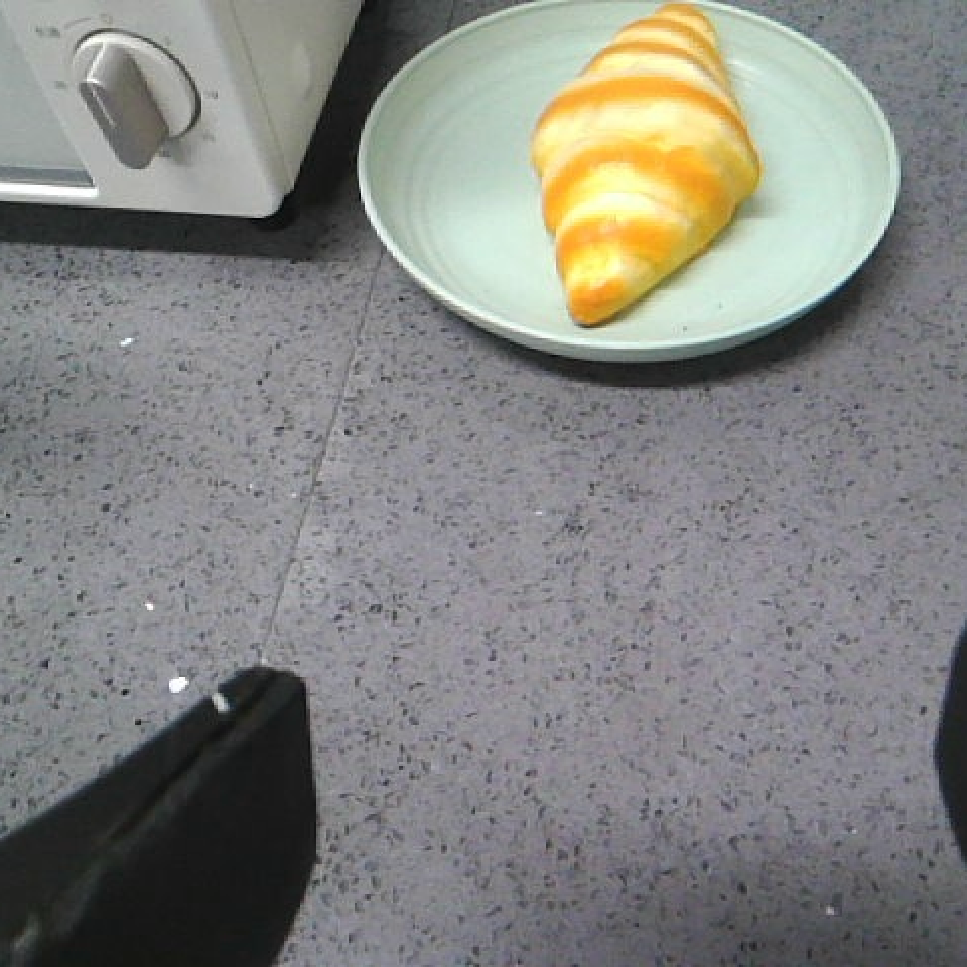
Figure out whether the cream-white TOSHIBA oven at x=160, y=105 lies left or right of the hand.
left
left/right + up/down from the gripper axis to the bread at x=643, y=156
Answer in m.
right by 0.010; up by 0.049
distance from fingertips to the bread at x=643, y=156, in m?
0.260
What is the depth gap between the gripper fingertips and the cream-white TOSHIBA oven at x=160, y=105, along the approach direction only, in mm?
223
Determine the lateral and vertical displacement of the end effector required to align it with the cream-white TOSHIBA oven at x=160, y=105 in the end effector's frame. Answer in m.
left by 0.138; up by 0.065
